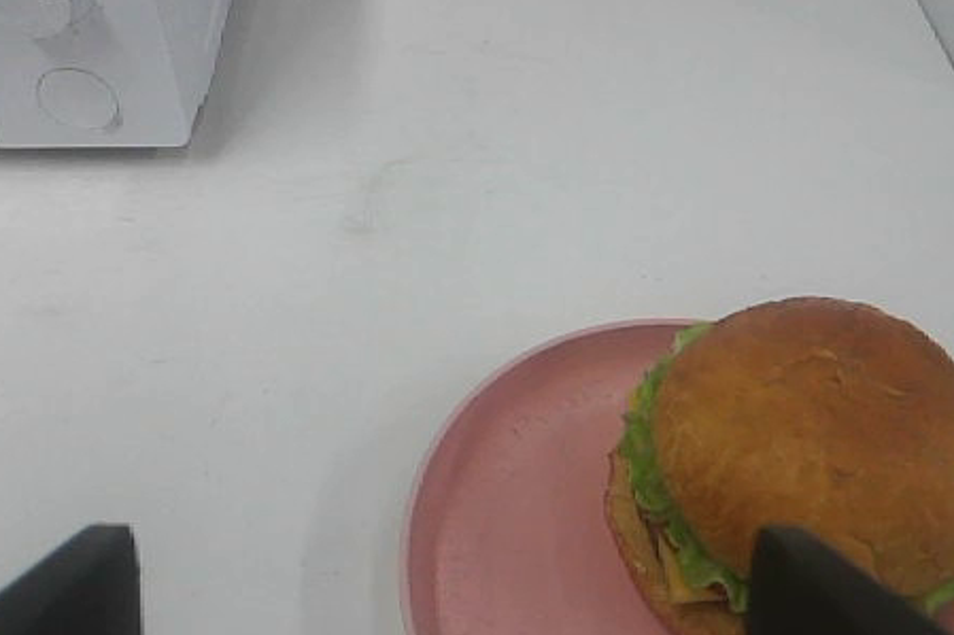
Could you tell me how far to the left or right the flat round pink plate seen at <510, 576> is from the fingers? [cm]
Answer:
2.8 cm right, more or less.
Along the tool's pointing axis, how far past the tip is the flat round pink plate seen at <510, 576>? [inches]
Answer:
8.8 in more.
